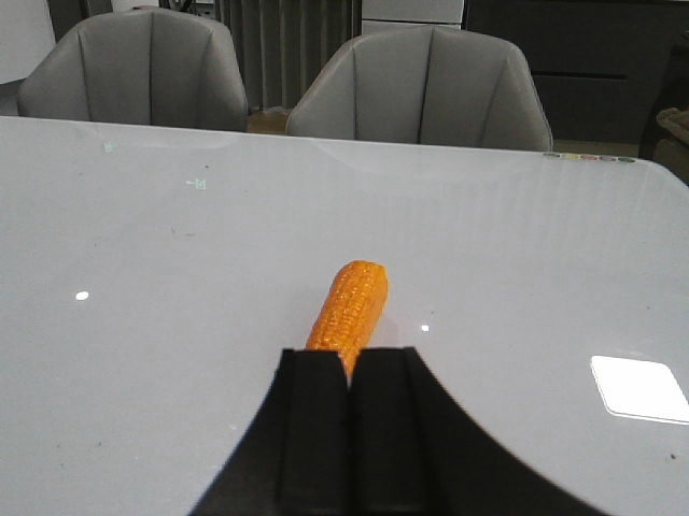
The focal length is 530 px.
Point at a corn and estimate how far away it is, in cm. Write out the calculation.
Pixel: (352, 306)
Edge pixels: (325, 301), (375, 325)
Size in the image = sqrt((375 - 325)^2 + (325 - 301)^2) = 55 px
Physical size ≈ 4.2 cm
Depth = focal length * physical size / size in the image = 530 * 4.2 / 55 = 40.5 cm
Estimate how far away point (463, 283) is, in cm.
49.8
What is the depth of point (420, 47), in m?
1.02
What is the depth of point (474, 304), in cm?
46.5
